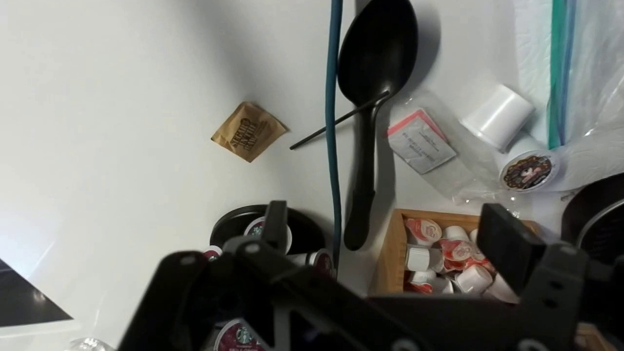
Input: Point 393,329 vs the black spoon at 368,128: is the first one farther from the camera?
Output: no
Input: Straight-line distance, the black spoon at 368,128 to the counter at 122,127?
Output: 244 millimetres
Input: Based on this photo, what's the distance between point 451,58 and point 78,165?
Output: 397 millimetres
